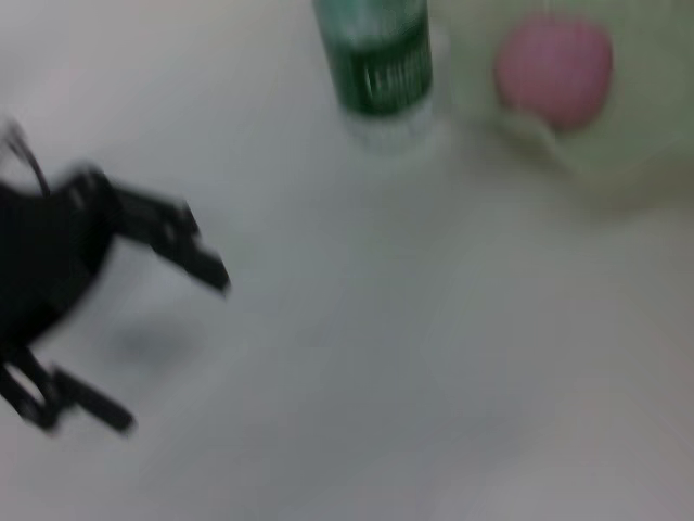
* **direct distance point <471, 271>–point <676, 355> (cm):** 10
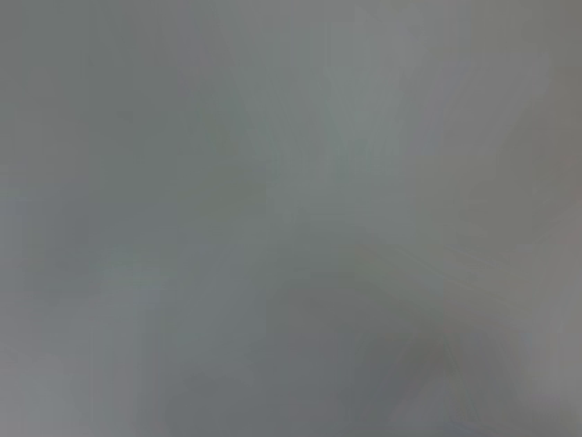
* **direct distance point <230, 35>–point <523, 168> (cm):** 8
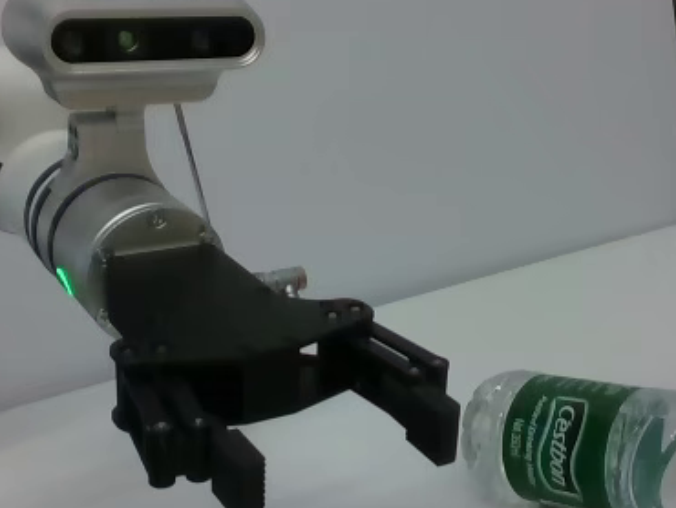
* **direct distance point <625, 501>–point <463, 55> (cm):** 49
